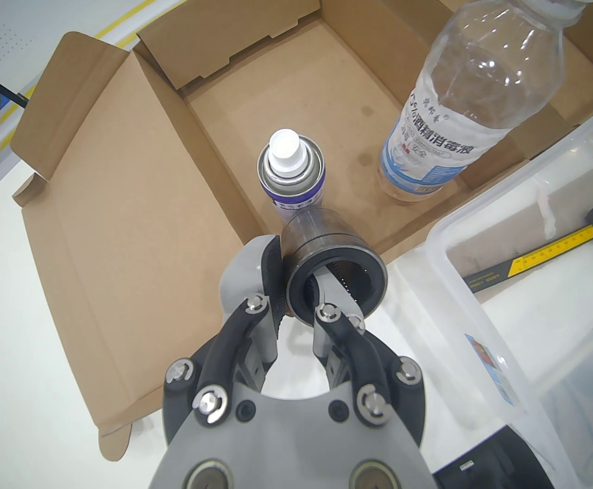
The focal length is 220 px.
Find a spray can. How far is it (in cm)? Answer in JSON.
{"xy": [291, 165], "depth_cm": 12.6}
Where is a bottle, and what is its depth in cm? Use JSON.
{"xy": [495, 65], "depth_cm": 8.7}
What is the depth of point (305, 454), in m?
0.05
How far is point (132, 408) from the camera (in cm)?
18.0
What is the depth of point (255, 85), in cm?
25.8
